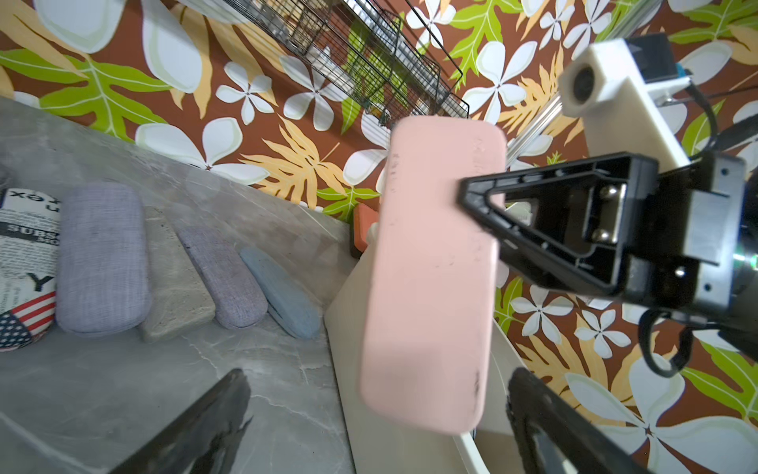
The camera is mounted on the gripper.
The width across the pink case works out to 7 centimeters.
